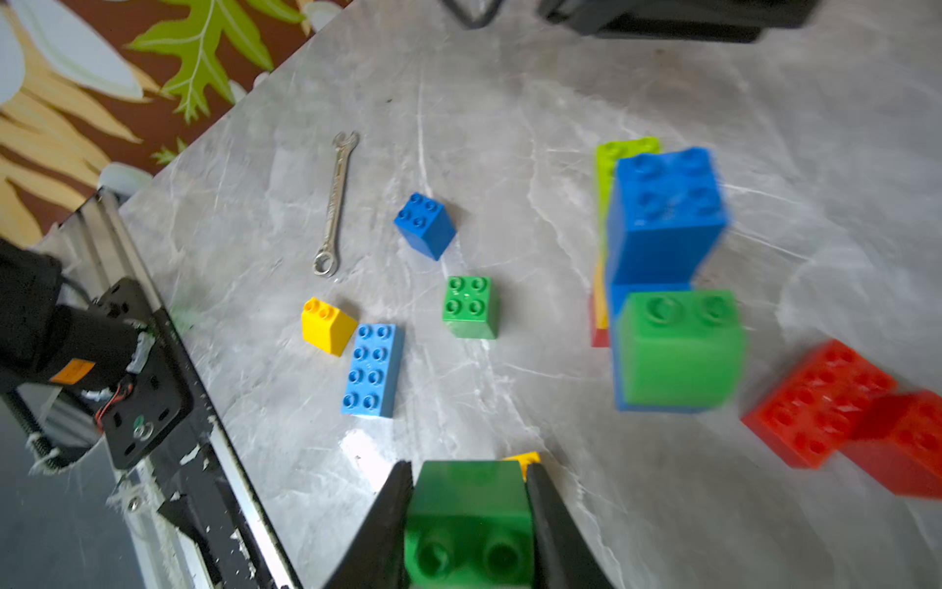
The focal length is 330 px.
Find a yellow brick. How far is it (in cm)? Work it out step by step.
Location: (328, 328)
Edge pixels: (314, 345), (335, 307)
Apparent size = sqrt((335 - 314)^2 + (345 - 307)^2) = 43 px
Physical size: about 3.6 cm
Depth = focal length * physical size / apparent size = 330 * 3.6 / 43 = 27.6 cm
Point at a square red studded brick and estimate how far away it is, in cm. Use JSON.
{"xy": [806, 418], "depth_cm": 17.5}
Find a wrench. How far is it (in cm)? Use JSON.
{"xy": [325, 260], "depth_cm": 31.9}
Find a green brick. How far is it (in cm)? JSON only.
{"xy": [469, 518], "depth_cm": 8.0}
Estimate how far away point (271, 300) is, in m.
0.320
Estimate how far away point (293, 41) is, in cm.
54.2
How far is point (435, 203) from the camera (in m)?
0.262
